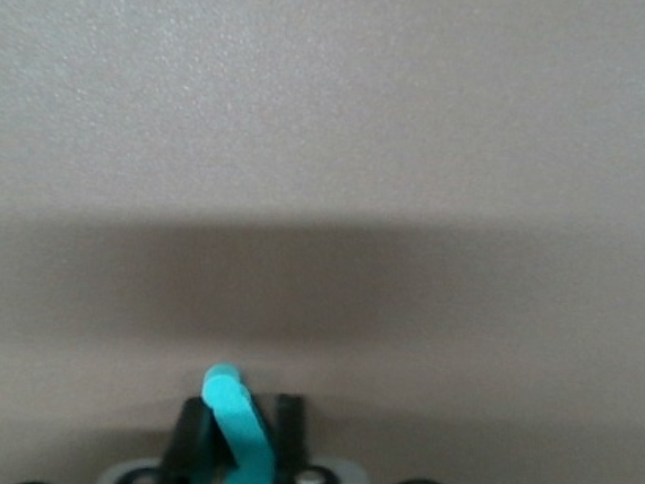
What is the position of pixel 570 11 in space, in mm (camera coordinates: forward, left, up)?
(160, -65, 60)

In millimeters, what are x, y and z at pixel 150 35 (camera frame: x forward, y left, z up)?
(145, 42, 51)

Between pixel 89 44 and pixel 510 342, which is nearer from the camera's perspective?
pixel 89 44

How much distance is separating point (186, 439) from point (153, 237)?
49 millimetres

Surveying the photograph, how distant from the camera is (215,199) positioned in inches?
6.03

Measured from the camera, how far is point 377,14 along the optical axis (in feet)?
0.501

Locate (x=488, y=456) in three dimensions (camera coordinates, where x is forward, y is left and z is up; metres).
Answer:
(0.174, -0.045, -0.058)

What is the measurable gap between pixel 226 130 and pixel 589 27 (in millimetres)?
99

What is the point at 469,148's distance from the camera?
0.528 feet

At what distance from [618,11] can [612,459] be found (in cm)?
12.3

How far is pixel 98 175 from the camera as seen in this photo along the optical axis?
0.148 m

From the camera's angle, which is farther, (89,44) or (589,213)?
(589,213)

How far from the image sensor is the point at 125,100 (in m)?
0.147

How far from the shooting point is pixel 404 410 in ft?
0.553

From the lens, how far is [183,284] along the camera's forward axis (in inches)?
6.11

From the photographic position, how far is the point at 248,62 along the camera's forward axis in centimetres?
15.0

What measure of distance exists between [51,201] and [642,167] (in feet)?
0.509

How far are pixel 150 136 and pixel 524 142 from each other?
3.81 inches

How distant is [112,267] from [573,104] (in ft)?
0.417

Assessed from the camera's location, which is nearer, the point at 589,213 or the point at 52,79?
the point at 52,79

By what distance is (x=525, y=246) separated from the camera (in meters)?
0.167
